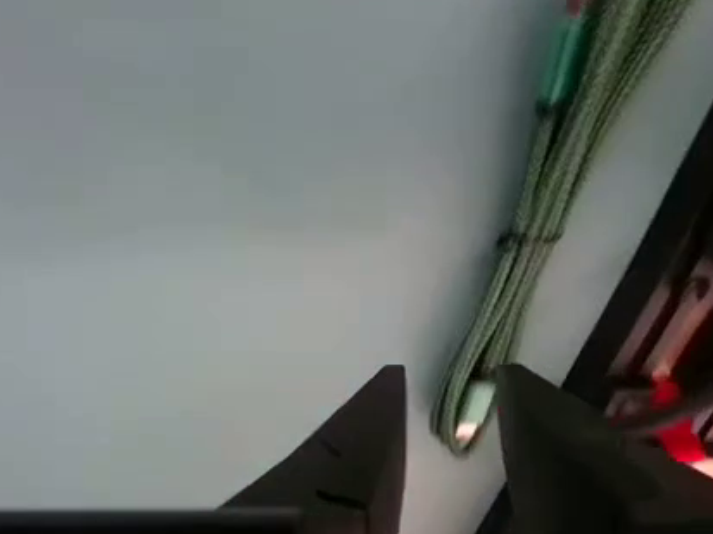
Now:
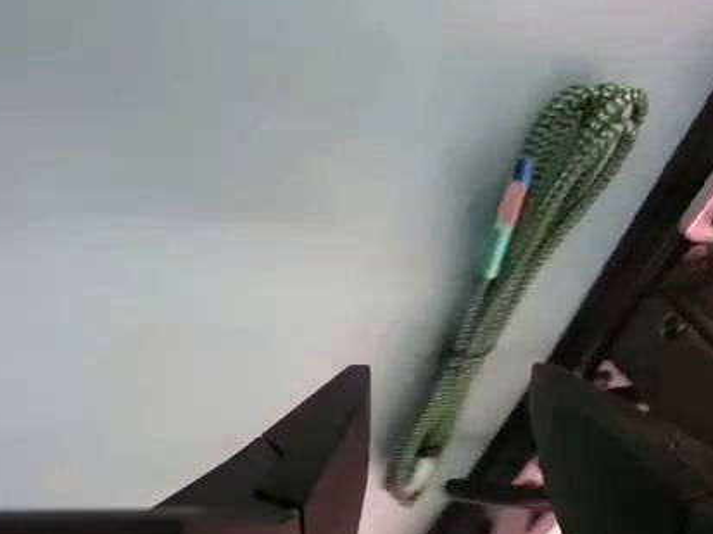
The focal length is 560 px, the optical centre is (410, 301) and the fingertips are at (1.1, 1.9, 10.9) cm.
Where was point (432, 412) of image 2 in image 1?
[489, 320]
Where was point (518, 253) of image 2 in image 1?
[590, 64]
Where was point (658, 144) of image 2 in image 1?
out of view
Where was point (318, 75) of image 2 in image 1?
out of view
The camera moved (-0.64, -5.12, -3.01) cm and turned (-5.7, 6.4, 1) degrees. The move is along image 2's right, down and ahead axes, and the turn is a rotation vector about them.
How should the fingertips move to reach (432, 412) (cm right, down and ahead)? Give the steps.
Match in image 1: (489, 320)
Lens distortion: small
With the camera's turn undone = (489, 320) rotated by (5.7, -6.4, -1) degrees = (426, 263)
Parallax in y = 263 - 412 = -149 px
Pixels from centre = 263 - 301 = -38 px
Depth = (focal length × move down - pixels from centre × move ahead) / parallax = (560 × (-5.12) - (-38) × (-3.01)) / (-149) = (-2867.2 - 114.38) / (-149) = -2981.58 / (-149) = 20.0 cm
Right of the camera = (x - centre x) × depth / focal length = (432 - 410) × 20.0 / 560 = 0.8 cm
Down from the camera = (y - centre y) × depth / focal length = (412 - 301) × 20.0 / 560 = 4.0 cm
From the fingertips = (right, down, depth) - fingertips = (0.8, 4.0, 20.0) - (1.1, 1.9, 10.9) = (-0.3, 2.1, 9.1) cm
Would closing now pinch that exact spot? no
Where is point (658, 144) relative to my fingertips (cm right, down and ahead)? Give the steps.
Match in image 1: out of view, so can't triangulate
Depth ≈ 16.1 cm
Right of the camera = (x - centre x) × depth / focal length = (658 - 410) × 16.1 / 560 = 7.1 cm
Down from the camera = (y - centre y) × depth / focal length = (144 - 301) × 16.1 / 560 = -4.5 cm
From the fingertips = (right, down, depth) - fingertips = (7.1, -4.5, 16.1) - (1.1, 1.9, 10.9) = (6.0, -6.4, 5.2) cm
Would closing now pinch that exact spot? no
